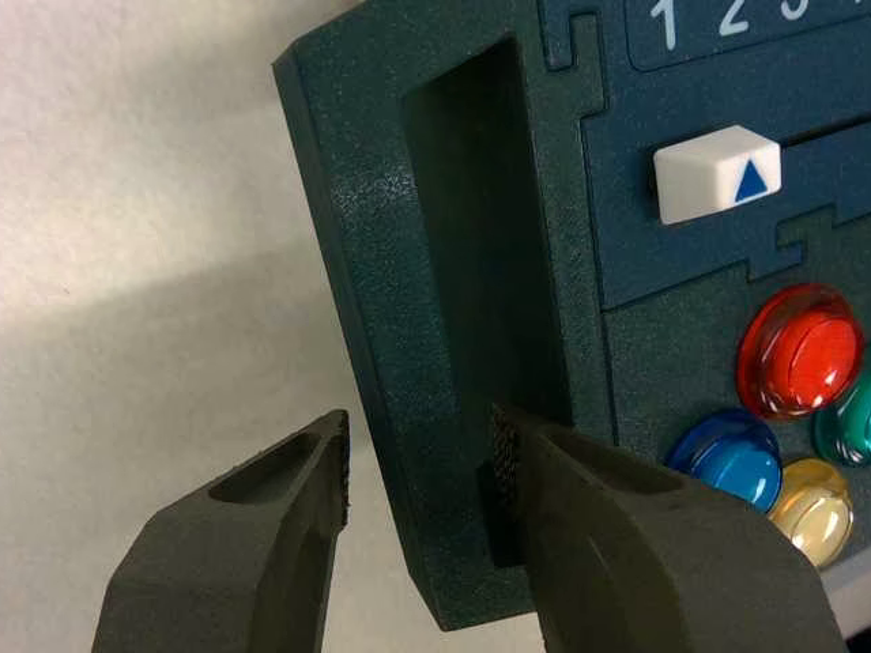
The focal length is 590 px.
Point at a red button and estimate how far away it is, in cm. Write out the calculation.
Location: (813, 357)
Edge pixels: (799, 285), (799, 416)
Apparent size = 416 − 285 = 131 px
Real size ≈ 3.0 cm
Depth = focal length × real size ÷ apparent size = 590 × 3.0 ÷ 131 = 13.5 cm
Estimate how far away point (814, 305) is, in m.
0.127
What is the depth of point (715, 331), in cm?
12.6
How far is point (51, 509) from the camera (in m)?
0.176
